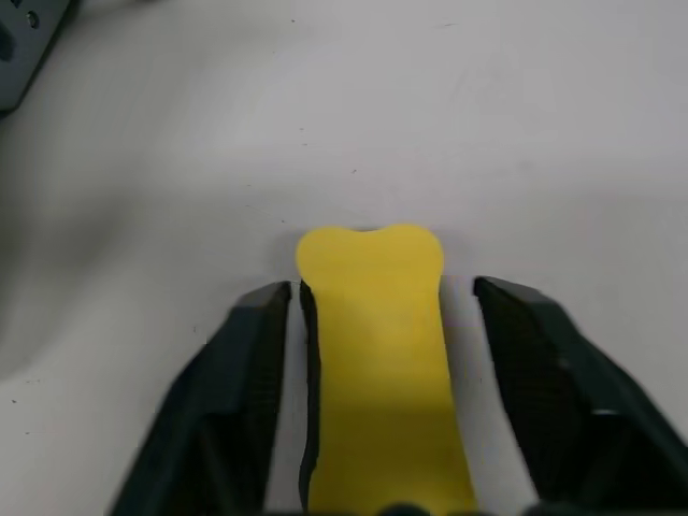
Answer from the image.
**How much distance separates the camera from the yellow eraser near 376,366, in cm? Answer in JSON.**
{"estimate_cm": 9.1}

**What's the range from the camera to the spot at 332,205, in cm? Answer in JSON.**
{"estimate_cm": 13.0}

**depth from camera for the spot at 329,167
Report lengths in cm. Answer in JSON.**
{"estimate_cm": 13.6}

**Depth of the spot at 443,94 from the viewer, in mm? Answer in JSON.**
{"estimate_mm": 152}

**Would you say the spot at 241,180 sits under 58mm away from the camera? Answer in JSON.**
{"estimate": false}

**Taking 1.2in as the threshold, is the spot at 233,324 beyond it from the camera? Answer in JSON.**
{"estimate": true}

